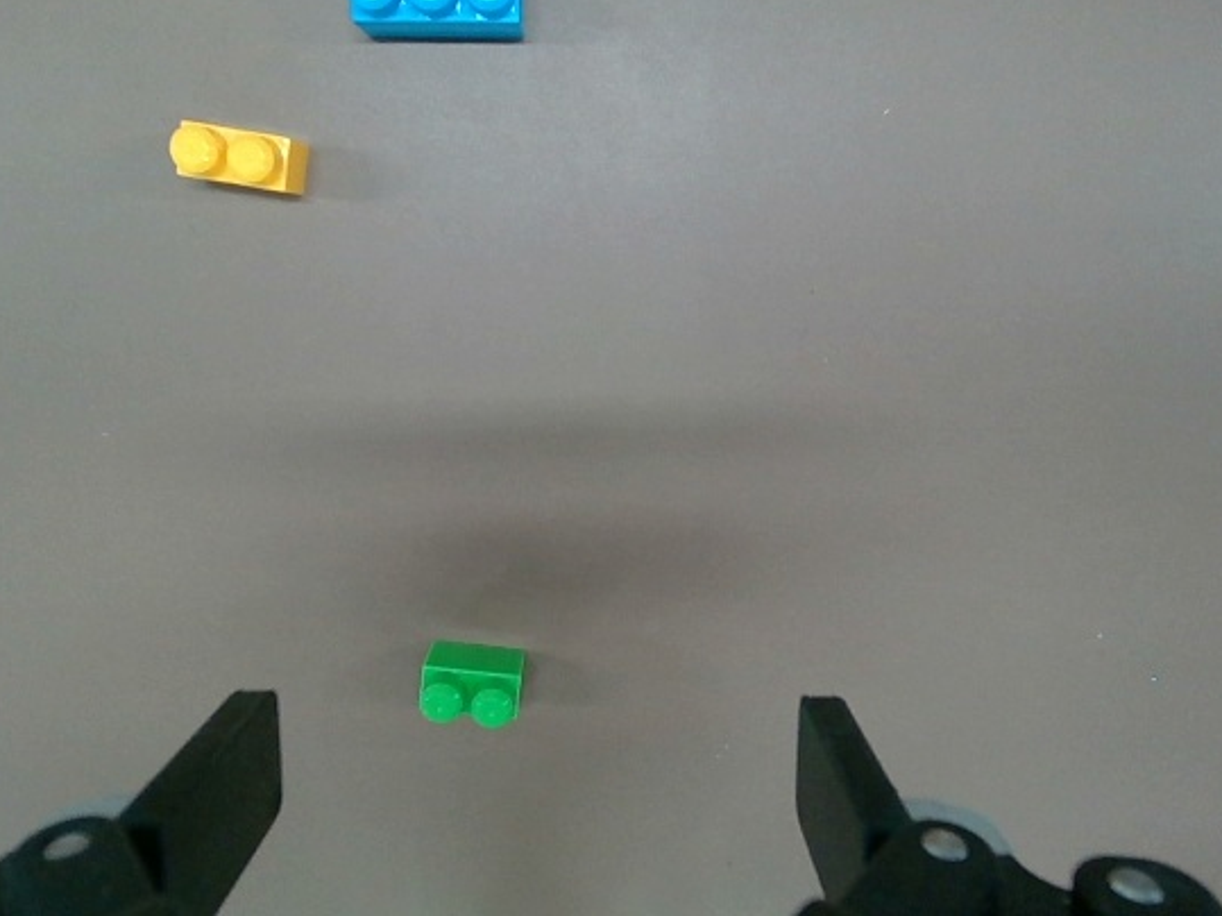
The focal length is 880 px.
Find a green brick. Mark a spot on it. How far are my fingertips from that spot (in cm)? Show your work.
Where the fingertips would meet: pixel (543, 713), depth ≈ 16.4 cm
Green brick: pixel (472, 679), depth ≈ 56.0 cm
Forward = object depth - fingertip depth = 56.0 - 16.4 = 39.6 cm
Right of the fingertips ≈ -7.0 cm
Down from the fingertips ≈ 12.8 cm
Straight-line distance = sqrt(forward^2 + right^2 + down^2) = sqrt(39.6^2 + (-7.0)^2 + 12.8^2) = 42.2 cm
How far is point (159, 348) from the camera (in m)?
0.552
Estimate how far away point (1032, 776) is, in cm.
61.5
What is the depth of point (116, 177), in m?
0.534
